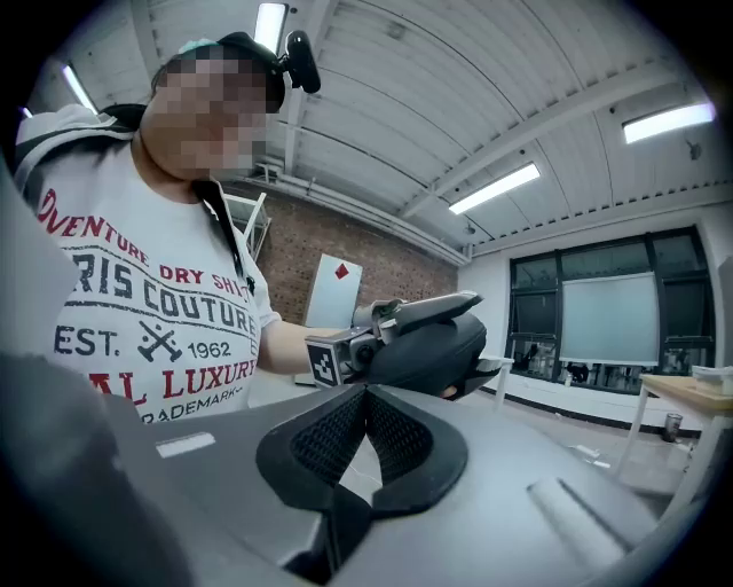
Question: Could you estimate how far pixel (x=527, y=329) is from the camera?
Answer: About 95.1 in

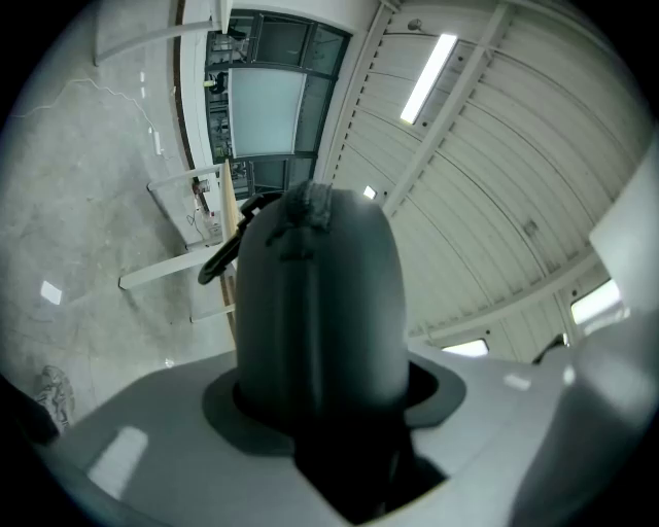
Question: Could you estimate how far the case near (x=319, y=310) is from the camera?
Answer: About 2.2 in

